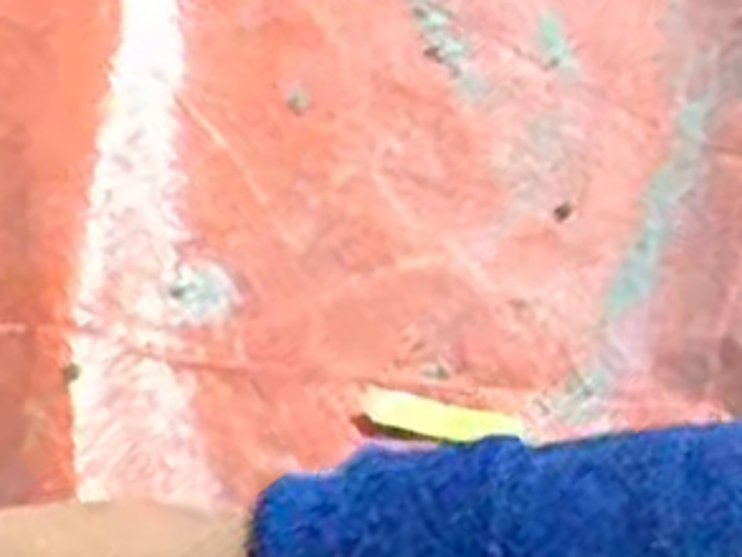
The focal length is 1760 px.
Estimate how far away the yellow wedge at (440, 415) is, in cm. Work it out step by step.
Edge pixels: (358, 408), (523, 435)
Physical size ≈ 6.5 cm
Apparent size = √((523 − 358)² + (435 − 408)²) = 167 px
Distance from the camera = focal length × physical size ÷ apparent size = 1760 × 6.5 ÷ 167 = 68.5 cm
